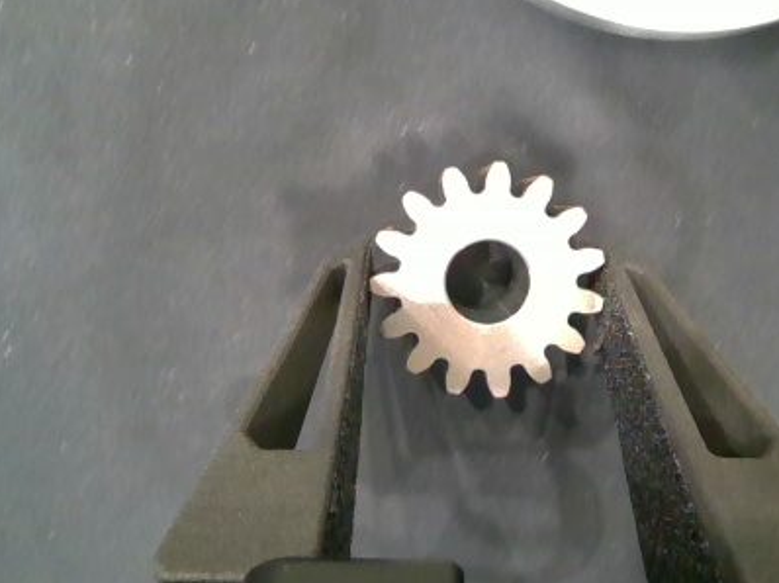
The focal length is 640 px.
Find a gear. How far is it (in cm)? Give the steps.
Location: (490, 337)
Edges: (483, 376), (492, 165)
Size in pixels = sqrt((492 - 483)^2 + (376 - 165)^2) = 211 px
True size ≈ 4.0 cm
Distance from the camera = focal length * true size / size in pixels = 640 * 4.0 / 211 = 12.1 cm
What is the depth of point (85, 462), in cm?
13.9
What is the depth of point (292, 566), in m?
0.06
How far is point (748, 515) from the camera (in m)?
0.07
